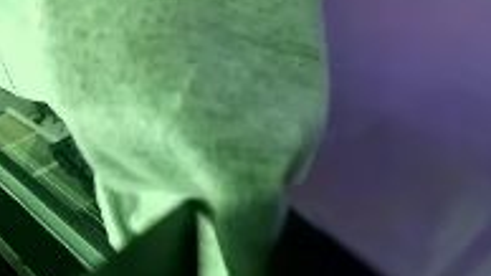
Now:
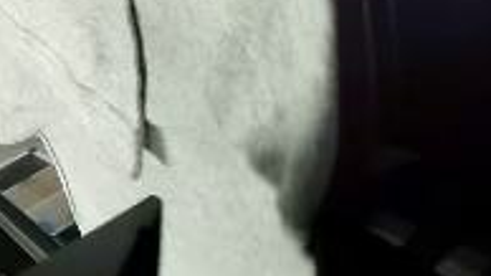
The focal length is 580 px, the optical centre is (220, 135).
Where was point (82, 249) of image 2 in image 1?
on the gripper
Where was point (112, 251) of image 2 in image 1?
on the gripper
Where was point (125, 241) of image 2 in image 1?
on the gripper
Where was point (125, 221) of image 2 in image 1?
on the gripper
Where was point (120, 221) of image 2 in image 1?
on the gripper
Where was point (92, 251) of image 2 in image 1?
on the gripper
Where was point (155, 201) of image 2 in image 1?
on the gripper
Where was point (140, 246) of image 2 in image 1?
on the gripper
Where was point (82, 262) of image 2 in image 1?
on the gripper
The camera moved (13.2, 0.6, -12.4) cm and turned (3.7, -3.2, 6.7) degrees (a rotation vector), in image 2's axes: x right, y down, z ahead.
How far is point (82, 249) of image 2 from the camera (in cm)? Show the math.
In image 1: it moves with the camera, so can't triangulate
Estimated depth ≈ 12.7 cm
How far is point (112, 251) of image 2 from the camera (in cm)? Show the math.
In image 1: it moves with the camera, so can't triangulate
Estimated depth ≈ 12.6 cm
